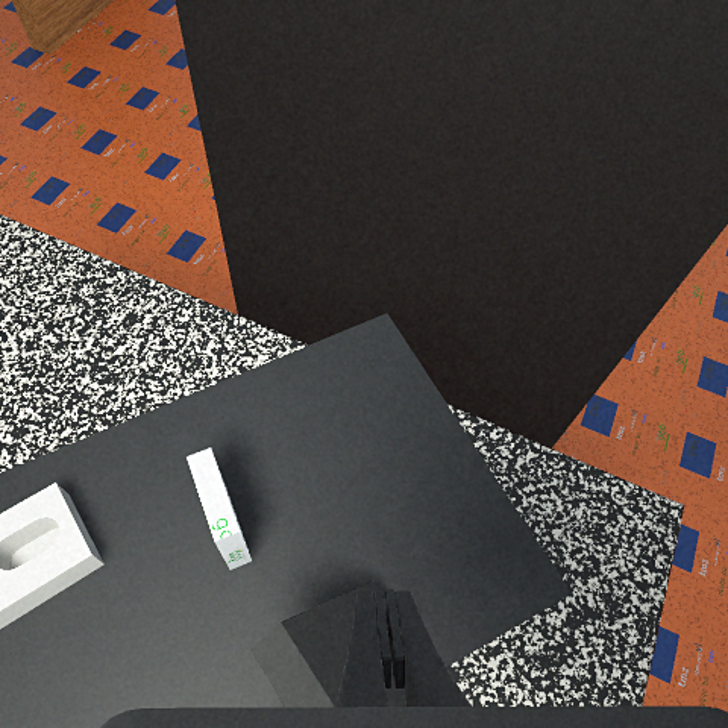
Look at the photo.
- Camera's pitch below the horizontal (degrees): 59
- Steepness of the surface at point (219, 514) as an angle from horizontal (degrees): 0
